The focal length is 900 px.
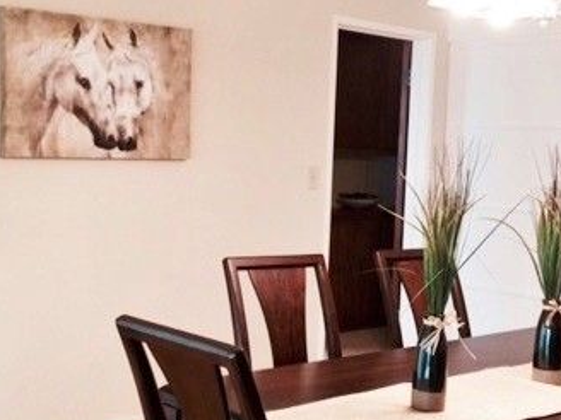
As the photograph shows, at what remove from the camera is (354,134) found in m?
6.27

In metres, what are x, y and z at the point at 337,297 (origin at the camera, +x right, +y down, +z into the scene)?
(0.38, 0.58, 5.95)

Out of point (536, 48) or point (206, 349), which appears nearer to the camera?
point (206, 349)

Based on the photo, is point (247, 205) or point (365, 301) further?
point (365, 301)

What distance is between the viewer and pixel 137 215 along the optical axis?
3908 millimetres

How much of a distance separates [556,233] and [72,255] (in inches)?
86.6

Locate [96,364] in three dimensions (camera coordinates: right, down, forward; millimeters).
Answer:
(-784, 661, 3862)

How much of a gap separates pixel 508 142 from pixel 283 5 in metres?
1.47

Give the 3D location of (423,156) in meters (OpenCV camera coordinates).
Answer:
(0.81, -0.30, 5.09)

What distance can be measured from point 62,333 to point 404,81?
2.49 meters

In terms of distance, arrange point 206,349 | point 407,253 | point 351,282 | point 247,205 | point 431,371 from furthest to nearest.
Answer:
point 351,282
point 247,205
point 407,253
point 431,371
point 206,349

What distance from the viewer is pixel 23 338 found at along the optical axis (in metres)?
3.64

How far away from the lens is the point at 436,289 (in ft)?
6.10

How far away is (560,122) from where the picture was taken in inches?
182

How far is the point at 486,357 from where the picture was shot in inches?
97.5

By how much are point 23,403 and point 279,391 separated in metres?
1.97

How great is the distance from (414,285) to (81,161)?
1552 millimetres

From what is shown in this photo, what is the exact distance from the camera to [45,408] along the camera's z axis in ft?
12.2

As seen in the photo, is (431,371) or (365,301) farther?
(365,301)

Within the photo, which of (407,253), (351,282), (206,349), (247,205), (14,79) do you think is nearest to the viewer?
(206,349)

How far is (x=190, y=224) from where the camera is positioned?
4.08 m

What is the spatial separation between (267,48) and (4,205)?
1.46m

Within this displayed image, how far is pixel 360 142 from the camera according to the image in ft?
20.7
